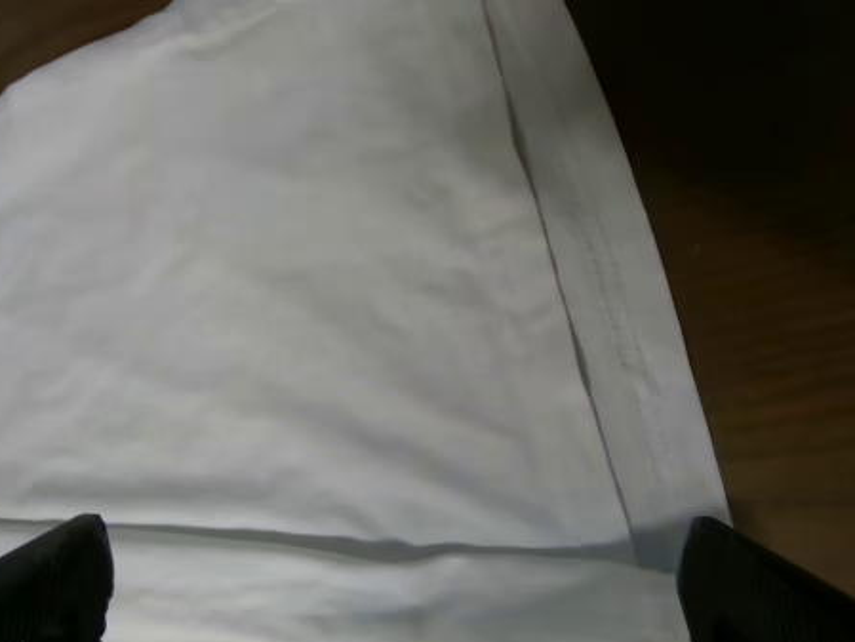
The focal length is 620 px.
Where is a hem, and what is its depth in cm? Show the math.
Location: (598, 303)
Edge pixels: (560, 291), (660, 262)
Size in pixels = √((660 - 560)² + (291 - 262)²) = 104 px
Real size ≈ 2.9 cm
Depth = focal length · real size / size in pixels = 620 · 2.9 / 104 = 17.3 cm
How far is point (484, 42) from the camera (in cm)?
18.6
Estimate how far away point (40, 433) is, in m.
0.28
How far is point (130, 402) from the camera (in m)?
0.26
